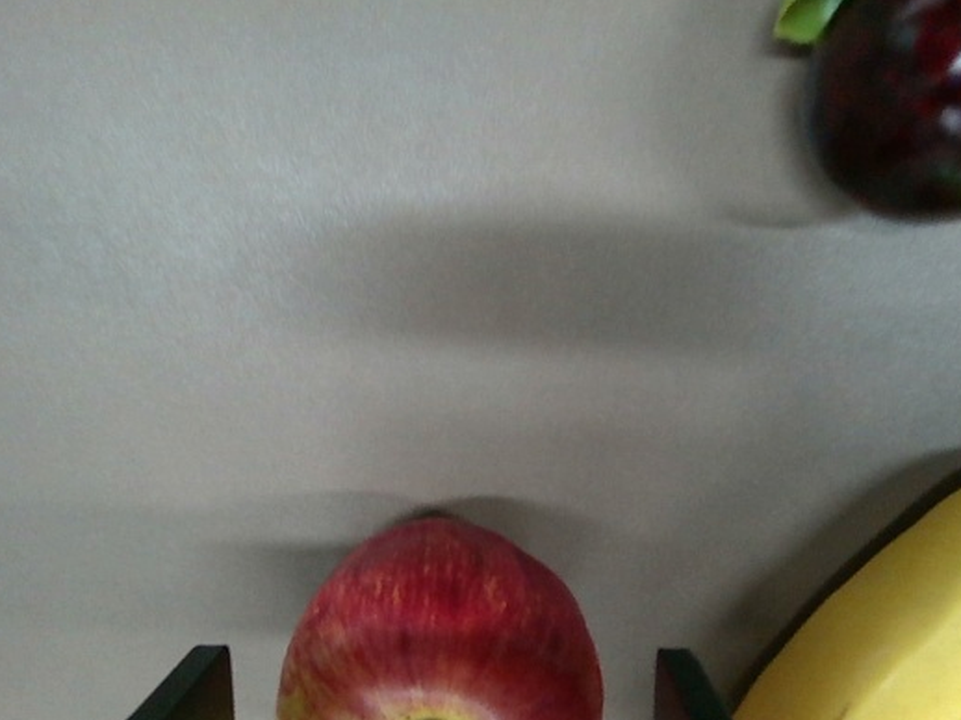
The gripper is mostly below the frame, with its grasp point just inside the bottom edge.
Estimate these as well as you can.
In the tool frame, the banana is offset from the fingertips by eleven centimetres to the right, one centimetre up and zero centimetres forward.
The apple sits three centimetres from the gripper's fingertips.
